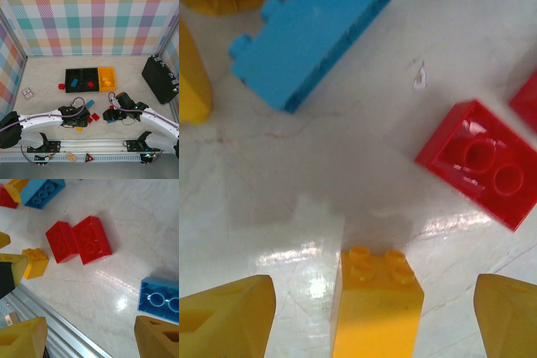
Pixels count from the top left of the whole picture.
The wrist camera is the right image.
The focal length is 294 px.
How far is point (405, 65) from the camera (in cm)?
12.6
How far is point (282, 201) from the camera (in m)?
0.130
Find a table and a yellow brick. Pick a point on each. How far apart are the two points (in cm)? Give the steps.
Table: at (249, 172), depth ≈ 12.6 cm
Yellow brick: at (377, 317), depth ≈ 11.0 cm
Difference across the image ≈ 7.8 cm
Depth difference = 12.6 - 11.0 = 1.6 cm
Total distance = √(difference across the image² + depth difference²) = √(7.8² + 1.6²) = 8.0 cm
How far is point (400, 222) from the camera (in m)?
0.138
